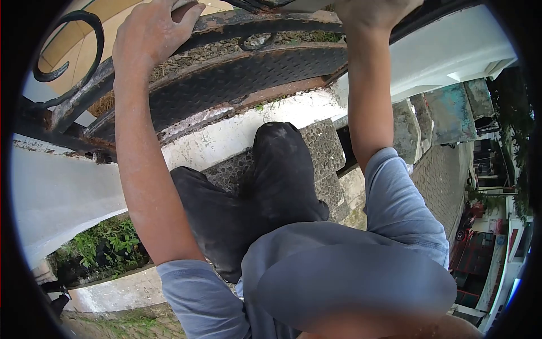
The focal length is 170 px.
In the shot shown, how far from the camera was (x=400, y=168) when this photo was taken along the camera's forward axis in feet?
0.742

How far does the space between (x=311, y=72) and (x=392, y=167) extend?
421 mm

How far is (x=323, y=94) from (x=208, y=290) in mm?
795

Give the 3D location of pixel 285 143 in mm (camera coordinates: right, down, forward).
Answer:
(25, -75, 490)

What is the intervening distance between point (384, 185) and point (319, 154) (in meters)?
0.579

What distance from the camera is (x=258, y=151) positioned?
0.509 meters

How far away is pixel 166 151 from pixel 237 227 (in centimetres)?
34.9

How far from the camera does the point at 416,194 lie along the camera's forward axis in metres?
0.206

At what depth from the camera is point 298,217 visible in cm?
50.0

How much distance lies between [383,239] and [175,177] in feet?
1.592

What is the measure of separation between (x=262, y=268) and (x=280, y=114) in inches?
21.04

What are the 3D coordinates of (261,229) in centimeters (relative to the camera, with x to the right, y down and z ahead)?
(-4.3, 16.6, 45.9)

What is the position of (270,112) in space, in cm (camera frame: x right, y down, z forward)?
(-2.4, -21.4, 62.7)

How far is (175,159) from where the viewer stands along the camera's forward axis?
510 mm

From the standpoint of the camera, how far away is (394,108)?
4.926 feet

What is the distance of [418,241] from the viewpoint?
6.27 inches

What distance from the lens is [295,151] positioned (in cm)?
49.6

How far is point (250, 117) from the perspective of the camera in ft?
1.977
